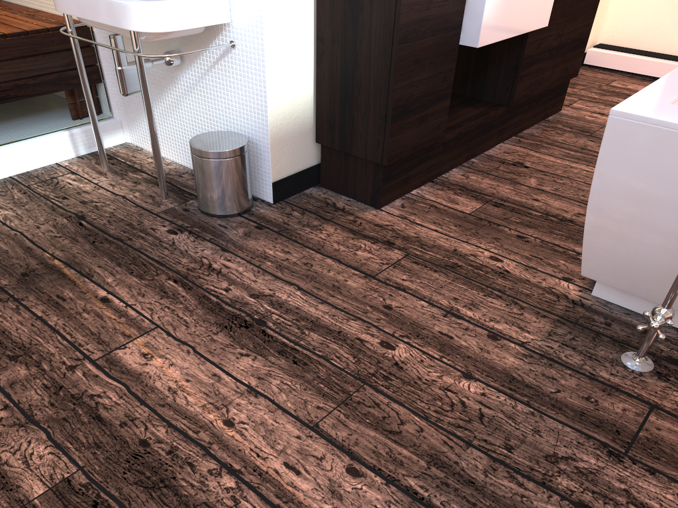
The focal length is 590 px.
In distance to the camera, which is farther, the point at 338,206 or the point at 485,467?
the point at 338,206

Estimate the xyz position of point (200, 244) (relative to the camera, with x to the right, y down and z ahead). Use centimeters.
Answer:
(-50, -12, 211)

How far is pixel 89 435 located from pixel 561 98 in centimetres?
314

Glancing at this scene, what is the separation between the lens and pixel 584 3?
3.04 metres

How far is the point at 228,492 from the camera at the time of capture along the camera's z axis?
128 centimetres

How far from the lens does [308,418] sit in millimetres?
1454

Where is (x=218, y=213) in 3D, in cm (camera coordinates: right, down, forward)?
(-47, -25, 228)

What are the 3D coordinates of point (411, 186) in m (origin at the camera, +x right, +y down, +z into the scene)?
(0.31, -0.39, 2.51)

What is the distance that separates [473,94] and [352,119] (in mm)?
1042

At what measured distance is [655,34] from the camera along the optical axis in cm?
425

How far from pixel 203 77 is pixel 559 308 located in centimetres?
158

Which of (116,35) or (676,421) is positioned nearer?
(676,421)

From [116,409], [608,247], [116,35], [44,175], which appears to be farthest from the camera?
[44,175]

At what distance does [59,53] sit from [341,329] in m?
1.83

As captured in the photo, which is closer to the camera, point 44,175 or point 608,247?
point 608,247

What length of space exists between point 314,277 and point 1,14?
1.65 metres

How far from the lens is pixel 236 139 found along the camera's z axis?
222 centimetres

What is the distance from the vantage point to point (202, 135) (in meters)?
2.24

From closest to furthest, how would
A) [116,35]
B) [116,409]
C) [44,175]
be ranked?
[116,409] → [116,35] → [44,175]

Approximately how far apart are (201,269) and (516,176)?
1524mm

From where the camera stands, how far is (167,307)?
1.80m

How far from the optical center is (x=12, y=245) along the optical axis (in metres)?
2.08

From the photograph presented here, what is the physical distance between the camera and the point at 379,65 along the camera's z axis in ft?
6.73
